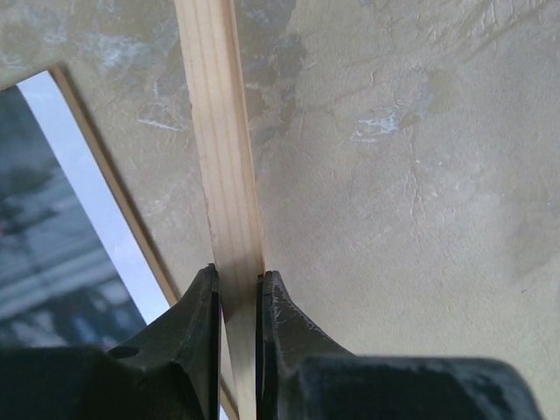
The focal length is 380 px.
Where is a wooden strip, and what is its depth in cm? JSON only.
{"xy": [221, 87], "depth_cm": 11.6}
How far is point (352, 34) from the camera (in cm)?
17.7
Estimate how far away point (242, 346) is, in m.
0.138
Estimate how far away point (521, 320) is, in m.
0.220
